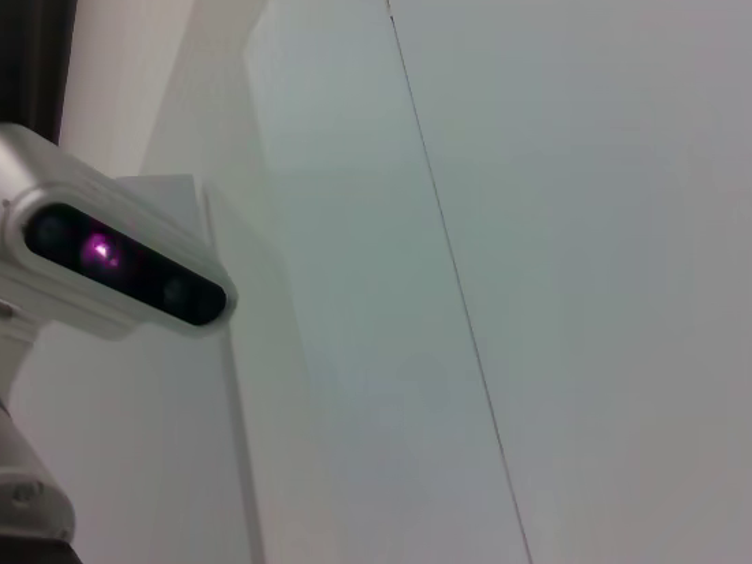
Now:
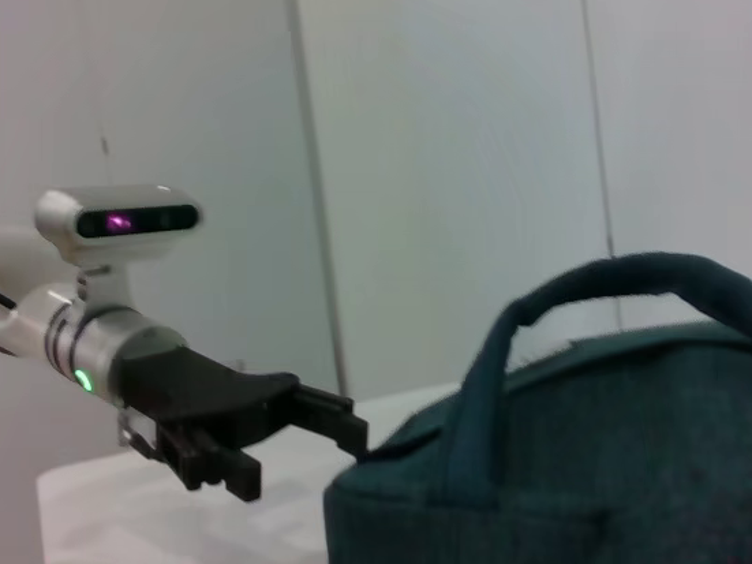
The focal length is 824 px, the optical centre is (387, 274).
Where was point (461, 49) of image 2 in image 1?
[373, 466]
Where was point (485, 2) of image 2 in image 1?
[389, 414]
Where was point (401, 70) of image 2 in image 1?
[318, 480]
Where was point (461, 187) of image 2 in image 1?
out of view
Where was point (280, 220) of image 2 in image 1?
out of view
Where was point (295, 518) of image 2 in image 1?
out of view
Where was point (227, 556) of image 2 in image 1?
out of view
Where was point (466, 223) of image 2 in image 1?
out of view
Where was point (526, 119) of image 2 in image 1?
out of view
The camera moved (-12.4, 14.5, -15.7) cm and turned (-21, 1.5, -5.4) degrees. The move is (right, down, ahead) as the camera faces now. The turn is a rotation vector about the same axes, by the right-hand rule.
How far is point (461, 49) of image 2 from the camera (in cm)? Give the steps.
In image 1: (373, 466)
Lens distortion: small
With the camera's turn undone = (373, 466) rotated by (21, -1.5, 5.4) degrees = (348, 157)
Disparity in x = 348 - 461 = -113 px
Pixels from centre = 348 - 387 = -39 px
Depth = (focal length × move right - pixels from centre × move ahead) / disparity = (824 × (-12.4) - (-39) × (-15.7)) / (-113) = (-10217.6 - 612.3) / (-113) = -10829.9 / (-113) = 95.8 cm
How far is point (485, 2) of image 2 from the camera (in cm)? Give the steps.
In image 1: (389, 414)
Lens distortion: small
With the camera's turn undone = (389, 414) rotated by (21, -1.5, 5.4) degrees = (368, 107)
Disparity in x = 368 - 485 = -117 px
Pixels from centre = 368 - 387 = -19 px
Depth = (focal length × move right - pixels from centre × move ahead) / disparity = (824 × (-12.4) - (-19) × (-15.7)) / (-117) = (-10217.6 - 298.3) / (-117) = -10515.9 / (-117) = 89.9 cm
